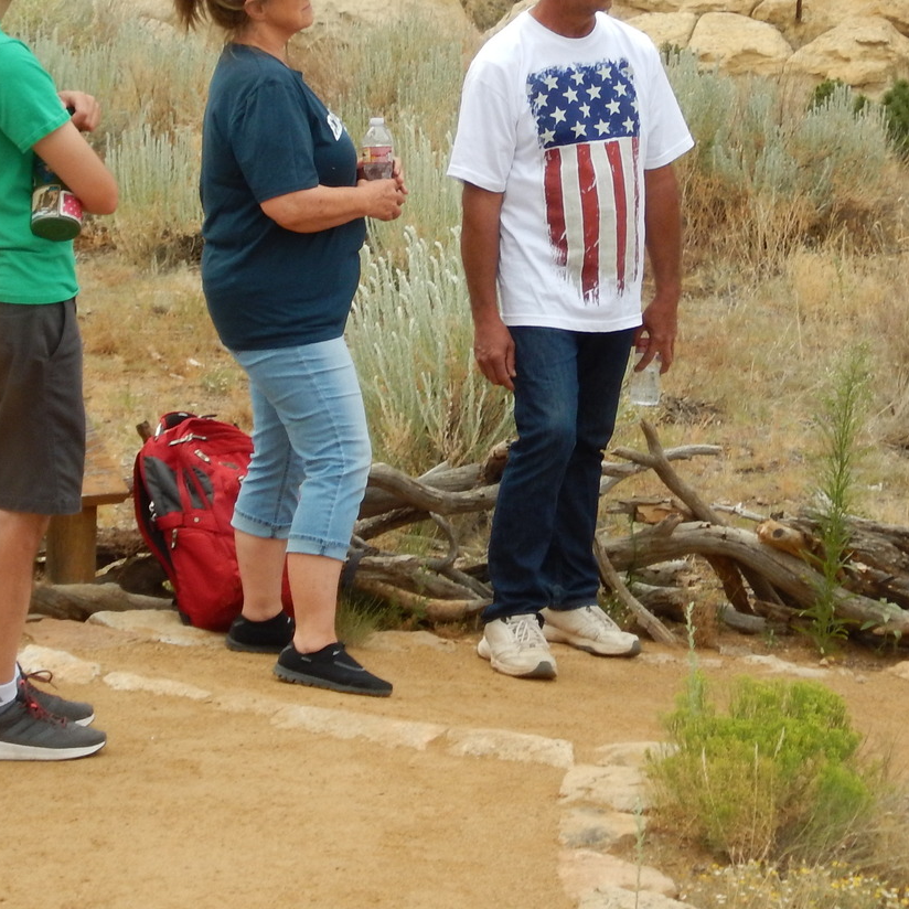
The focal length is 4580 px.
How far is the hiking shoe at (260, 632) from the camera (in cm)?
1065.0
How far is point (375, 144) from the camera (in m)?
10.347
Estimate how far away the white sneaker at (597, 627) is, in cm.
1082.0
